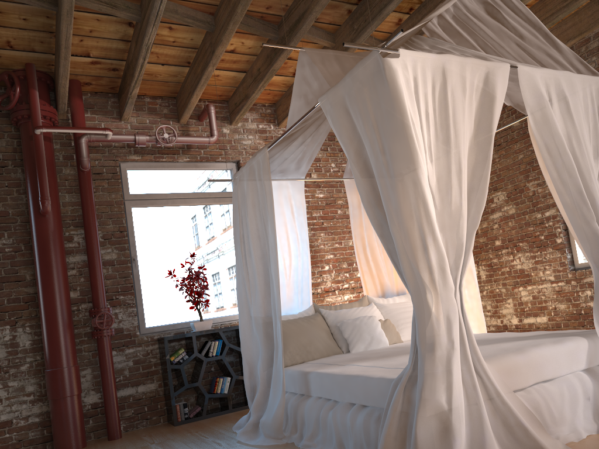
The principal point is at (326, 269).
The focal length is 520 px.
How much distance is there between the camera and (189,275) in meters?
5.14

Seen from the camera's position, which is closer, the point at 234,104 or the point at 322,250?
the point at 234,104

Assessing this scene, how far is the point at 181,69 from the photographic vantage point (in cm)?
505

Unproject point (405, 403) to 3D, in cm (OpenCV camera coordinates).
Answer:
(39, 65, 251)

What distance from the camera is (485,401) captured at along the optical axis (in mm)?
2513

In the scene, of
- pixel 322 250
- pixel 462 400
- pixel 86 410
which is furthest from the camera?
pixel 322 250

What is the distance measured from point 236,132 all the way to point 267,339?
2.88m

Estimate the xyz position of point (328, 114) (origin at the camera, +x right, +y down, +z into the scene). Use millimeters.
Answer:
(15, -885, 2960)

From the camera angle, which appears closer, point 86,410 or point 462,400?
point 462,400

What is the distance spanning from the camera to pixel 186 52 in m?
4.78

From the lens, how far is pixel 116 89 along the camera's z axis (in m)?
5.19

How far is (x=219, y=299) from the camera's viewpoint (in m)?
5.62

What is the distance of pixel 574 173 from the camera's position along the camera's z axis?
301 centimetres

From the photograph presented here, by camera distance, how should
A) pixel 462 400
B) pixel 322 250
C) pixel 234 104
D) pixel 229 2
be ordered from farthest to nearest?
1. pixel 322 250
2. pixel 234 104
3. pixel 229 2
4. pixel 462 400

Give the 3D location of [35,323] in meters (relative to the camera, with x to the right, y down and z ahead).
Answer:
(-2.63, 0.50, 4.69)

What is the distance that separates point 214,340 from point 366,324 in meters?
1.72

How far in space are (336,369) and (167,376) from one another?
2.20 m

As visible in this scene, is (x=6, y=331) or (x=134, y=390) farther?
(x=134, y=390)

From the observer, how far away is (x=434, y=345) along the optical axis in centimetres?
240

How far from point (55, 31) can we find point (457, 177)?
140 inches

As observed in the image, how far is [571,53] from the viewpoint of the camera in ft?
10.6

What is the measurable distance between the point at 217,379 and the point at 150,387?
2.15 ft

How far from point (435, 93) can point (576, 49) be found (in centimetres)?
368
